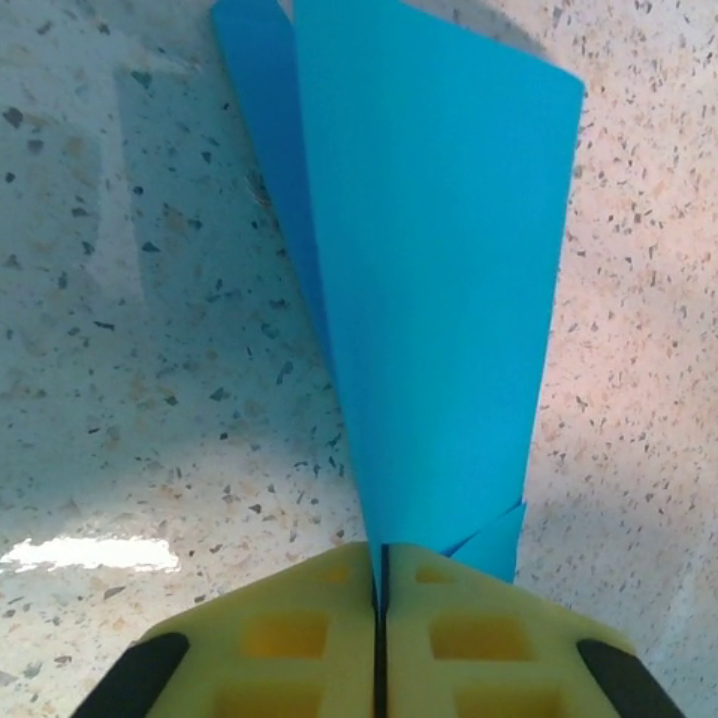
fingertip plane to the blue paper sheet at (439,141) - 57 mm
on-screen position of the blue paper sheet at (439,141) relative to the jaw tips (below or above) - Above
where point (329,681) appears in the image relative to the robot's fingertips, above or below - Below
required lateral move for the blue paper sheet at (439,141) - Right
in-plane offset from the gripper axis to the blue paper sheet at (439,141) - 11 mm right; 58 mm up
